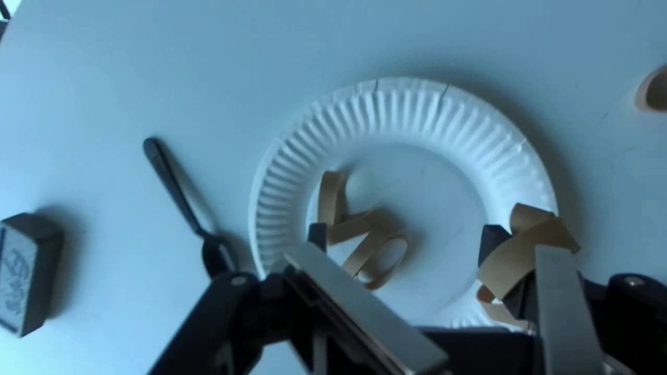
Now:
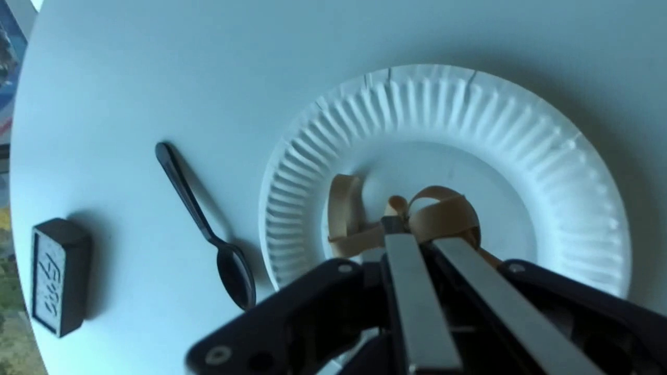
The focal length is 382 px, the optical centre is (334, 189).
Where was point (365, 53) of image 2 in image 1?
[352, 66]
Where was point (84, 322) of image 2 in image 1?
[47, 320]
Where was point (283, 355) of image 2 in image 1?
on the gripper
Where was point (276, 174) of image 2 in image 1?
[268, 170]
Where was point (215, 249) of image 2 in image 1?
[201, 240]
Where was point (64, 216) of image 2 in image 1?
[33, 212]
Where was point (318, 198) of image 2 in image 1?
[305, 192]
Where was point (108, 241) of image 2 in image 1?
[82, 236]
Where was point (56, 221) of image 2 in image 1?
[23, 216]
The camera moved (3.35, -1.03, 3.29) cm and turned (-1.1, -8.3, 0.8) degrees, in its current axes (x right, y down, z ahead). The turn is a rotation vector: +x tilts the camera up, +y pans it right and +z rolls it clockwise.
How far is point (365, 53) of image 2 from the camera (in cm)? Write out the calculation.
Same point in image 1: (352, 66)
Lens distortion: small
Corrected for the turn = (352, 66) rotated by (1.1, 8.3, -0.8) degrees = (407, 55)
Shift in x = 407 − 365 = 42 px
Pixels from centre = 407 − 334 = 73 px
Depth = (focal length × move right − pixels from centre × move ahead) ÷ shift = (382 × 3.35 − 73 × 3.29) ÷ 42 = (1279.7 − 240.17) ÷ 42 = 1039.53 ÷ 42 = 24.8 cm
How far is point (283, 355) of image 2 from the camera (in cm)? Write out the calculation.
Same point in image 1: it moves with the camera, so can't triangulate
Depth by eye ≈ 8.2 cm
